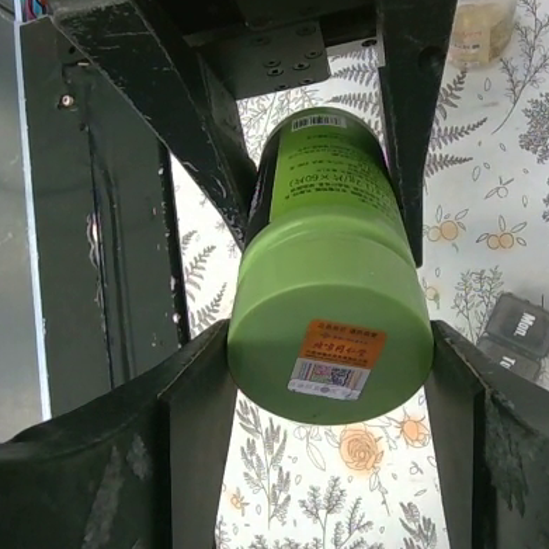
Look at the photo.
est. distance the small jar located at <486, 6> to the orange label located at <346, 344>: 9.5 in
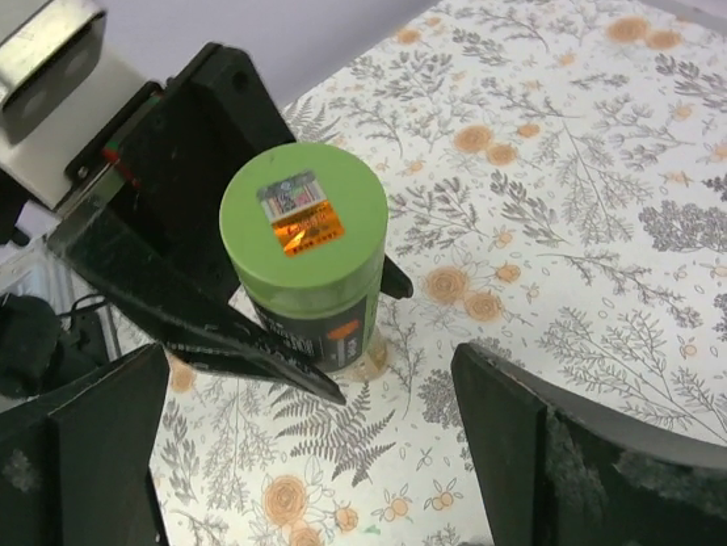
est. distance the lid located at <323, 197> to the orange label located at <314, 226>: 0.4 in
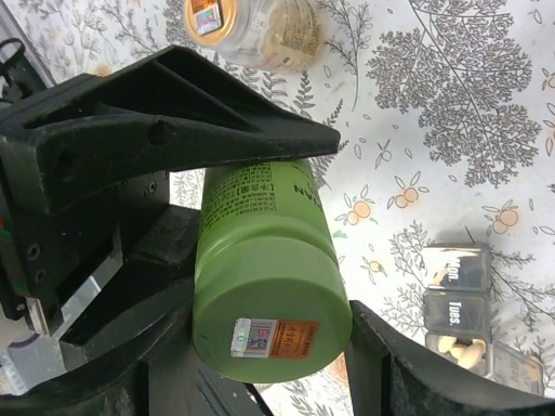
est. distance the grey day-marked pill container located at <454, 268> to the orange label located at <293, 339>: 6.7 in
